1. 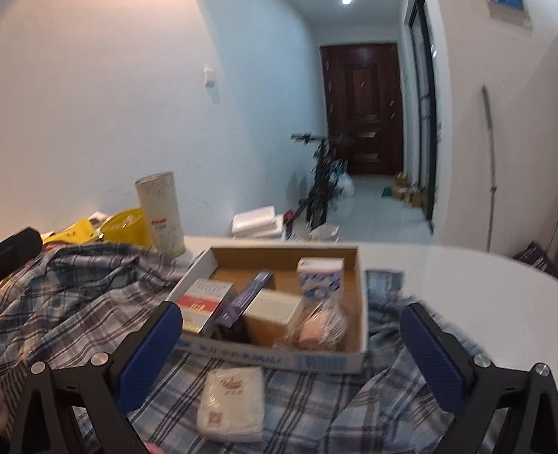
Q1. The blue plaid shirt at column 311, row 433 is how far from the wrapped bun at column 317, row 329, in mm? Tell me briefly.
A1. Roughly 101 millimetres in a straight line.

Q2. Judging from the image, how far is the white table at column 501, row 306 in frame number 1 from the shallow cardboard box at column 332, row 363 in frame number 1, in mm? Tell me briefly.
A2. Best guess: 267 millimetres.

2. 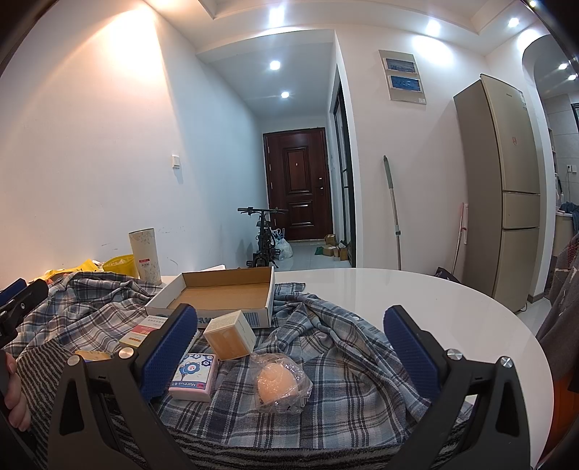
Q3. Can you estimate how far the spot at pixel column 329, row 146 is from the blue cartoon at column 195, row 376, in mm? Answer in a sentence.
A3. I get 3978 millimetres.

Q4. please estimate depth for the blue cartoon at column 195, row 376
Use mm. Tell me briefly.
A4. Somewhere near 204 millimetres.

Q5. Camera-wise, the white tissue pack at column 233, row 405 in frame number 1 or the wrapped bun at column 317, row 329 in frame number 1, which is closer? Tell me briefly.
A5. Looks like the white tissue pack.

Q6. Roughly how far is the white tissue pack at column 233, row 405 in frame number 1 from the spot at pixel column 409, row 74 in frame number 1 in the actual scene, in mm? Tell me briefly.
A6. Estimated: 3499 millimetres.

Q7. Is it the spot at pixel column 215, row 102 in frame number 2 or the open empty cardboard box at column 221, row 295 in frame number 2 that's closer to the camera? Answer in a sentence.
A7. The nearer one is the open empty cardboard box at column 221, row 295 in frame number 2.

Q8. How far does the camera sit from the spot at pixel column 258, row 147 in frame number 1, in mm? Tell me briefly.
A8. Somewhere near 1810 millimetres.

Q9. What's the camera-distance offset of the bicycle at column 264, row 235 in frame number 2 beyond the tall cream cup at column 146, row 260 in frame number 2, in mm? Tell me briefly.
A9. 2104 millimetres.

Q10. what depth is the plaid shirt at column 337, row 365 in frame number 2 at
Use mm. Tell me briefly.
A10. Looks like 242 millimetres.

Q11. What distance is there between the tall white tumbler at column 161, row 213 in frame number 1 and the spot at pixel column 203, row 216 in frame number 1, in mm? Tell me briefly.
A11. About 843 millimetres apart.

